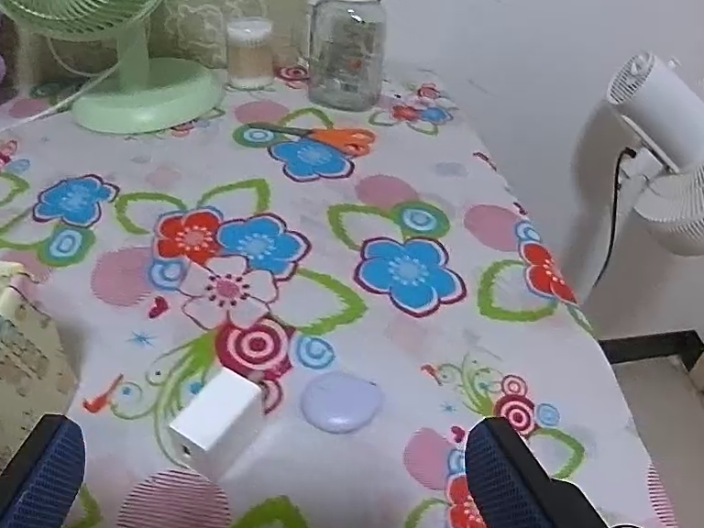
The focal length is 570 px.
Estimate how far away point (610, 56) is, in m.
0.68
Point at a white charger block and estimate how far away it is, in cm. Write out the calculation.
Pixel: (216, 423)
Opposite edges: (188, 457), (255, 384)
Size in the image = √((255 − 188)² + (457 − 384)²) = 99 px
True size ≈ 5.0 cm
Depth = focal length × true size / size in the image = 570 × 5.0 / 99 = 28.8 cm
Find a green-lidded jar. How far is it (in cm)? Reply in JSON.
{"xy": [347, 31], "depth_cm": 53.8}
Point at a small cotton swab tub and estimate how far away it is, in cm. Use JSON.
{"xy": [248, 54], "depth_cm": 61.7}
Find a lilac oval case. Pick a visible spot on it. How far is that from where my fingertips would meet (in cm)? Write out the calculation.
Where the fingertips would meet: at (277, 429), depth ≈ 12.9 cm
Lilac oval case: at (340, 400), depth ≈ 30.8 cm
Ahead = object depth − fingertip depth = 30.8 − 12.9 = 17.9 cm
Right of the fingertips ≈ 3.7 cm
Down from the fingertips ≈ 3.4 cm
Distance = √(ahead² + right² + down²) = √(17.9² + 3.7² + 3.4²) = 18.6 cm
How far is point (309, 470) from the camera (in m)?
0.29
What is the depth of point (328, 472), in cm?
28.5
